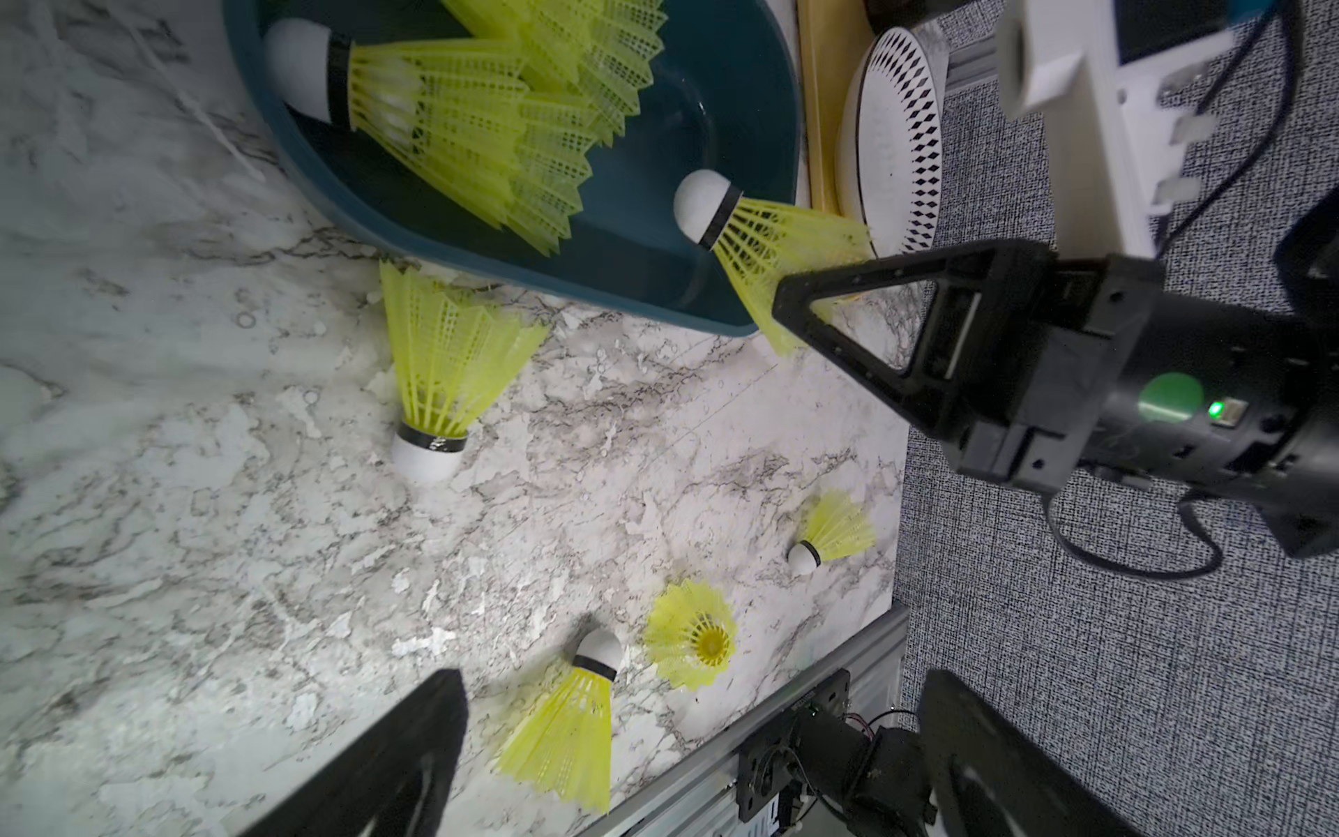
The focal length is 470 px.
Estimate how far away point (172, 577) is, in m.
0.157
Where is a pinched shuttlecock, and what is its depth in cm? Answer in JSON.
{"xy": [690, 626], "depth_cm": 32.9}
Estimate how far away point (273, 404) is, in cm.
17.1
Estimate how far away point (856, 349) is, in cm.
16.2
